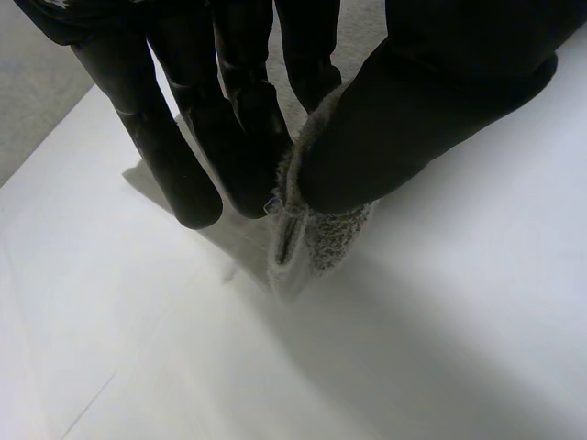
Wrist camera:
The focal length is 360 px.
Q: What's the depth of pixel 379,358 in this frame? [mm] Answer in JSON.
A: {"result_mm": 199}
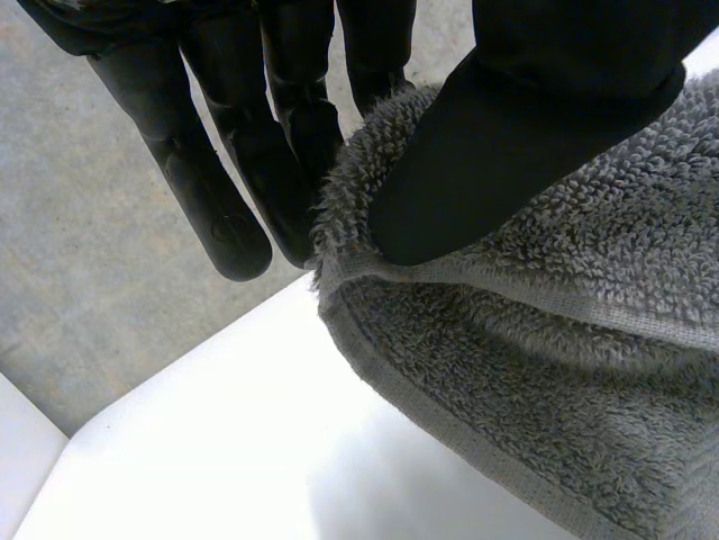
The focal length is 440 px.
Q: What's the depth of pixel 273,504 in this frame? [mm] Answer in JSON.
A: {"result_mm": 279}
